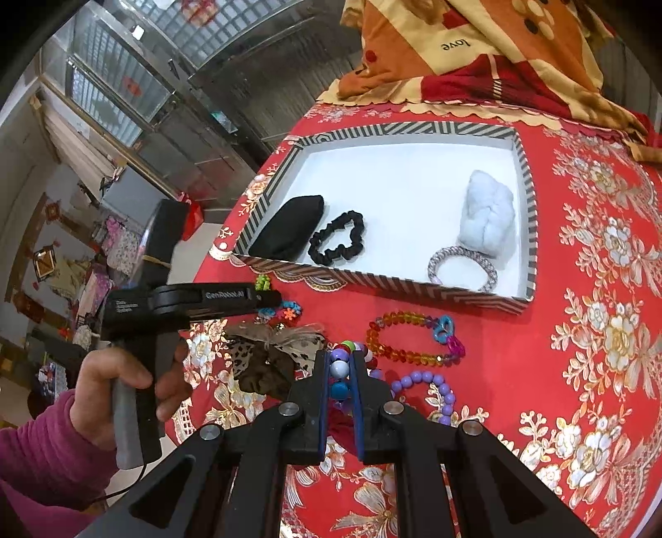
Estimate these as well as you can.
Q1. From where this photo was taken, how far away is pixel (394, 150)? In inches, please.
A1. The camera is 12.0 inches from pixel (394, 150).

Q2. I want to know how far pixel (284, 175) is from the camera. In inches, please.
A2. Around 13.9 inches.

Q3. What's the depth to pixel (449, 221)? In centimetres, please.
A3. 23.2 centimetres from the camera.

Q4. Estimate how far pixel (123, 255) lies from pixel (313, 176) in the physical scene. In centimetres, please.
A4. Straight line: 325.7 centimetres.

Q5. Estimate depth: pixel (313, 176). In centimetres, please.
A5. About 35.4 centimetres from the camera.

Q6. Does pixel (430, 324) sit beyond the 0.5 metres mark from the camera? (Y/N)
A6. N

